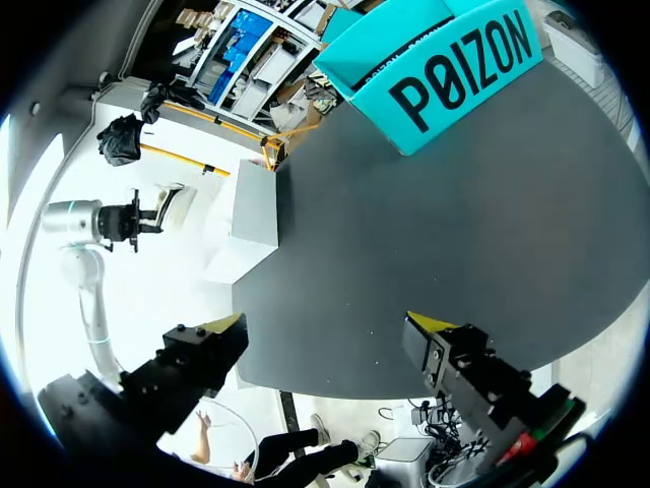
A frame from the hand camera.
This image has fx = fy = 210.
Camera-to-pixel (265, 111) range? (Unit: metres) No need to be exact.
It's about 2.2m away.
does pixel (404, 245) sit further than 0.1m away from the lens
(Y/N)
Y
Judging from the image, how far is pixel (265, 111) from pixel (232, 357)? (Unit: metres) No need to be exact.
Roughly 2.8m in a straight line.
